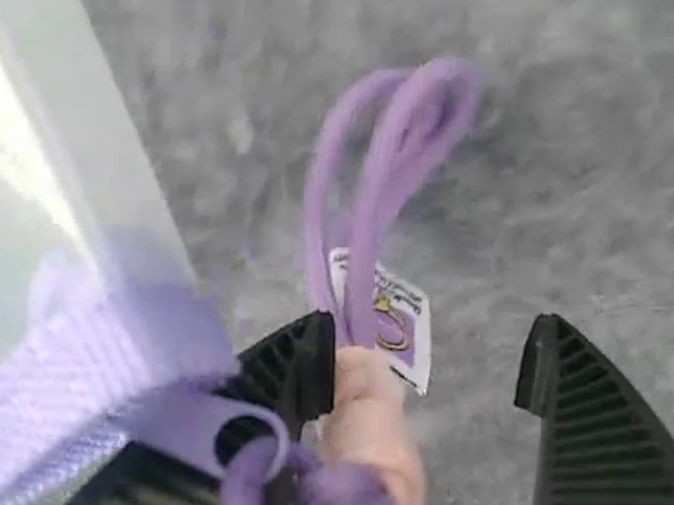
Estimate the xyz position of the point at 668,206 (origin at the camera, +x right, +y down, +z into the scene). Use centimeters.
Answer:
(9.1, -1.3, 17.8)

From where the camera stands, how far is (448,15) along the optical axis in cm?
17.0

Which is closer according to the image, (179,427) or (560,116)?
(179,427)

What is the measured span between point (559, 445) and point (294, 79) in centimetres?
11.7

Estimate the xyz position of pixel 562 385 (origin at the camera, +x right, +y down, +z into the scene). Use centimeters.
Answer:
(3.7, 2.2, 11.0)

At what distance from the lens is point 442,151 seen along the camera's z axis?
0.174 meters

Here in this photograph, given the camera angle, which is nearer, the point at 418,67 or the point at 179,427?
the point at 179,427

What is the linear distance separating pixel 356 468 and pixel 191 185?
3.84 inches

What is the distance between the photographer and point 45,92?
166 millimetres

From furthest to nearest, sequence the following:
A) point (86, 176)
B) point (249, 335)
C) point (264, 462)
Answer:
point (249, 335)
point (86, 176)
point (264, 462)

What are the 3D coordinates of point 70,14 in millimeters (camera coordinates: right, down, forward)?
(-67, -60, 172)

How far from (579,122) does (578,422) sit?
10.0 centimetres

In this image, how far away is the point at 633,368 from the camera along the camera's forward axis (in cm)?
18.9

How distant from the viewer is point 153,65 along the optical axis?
0.177 meters

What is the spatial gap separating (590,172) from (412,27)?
62mm

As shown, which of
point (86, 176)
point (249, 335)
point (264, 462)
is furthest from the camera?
point (249, 335)

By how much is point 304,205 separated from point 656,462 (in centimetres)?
11.4

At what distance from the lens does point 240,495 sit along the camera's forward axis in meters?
0.087

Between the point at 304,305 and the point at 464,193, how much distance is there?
5.5 centimetres

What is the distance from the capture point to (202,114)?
17.9 cm

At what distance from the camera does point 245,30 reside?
174 mm

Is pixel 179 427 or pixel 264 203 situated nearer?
pixel 179 427

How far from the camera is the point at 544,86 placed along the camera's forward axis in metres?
0.173
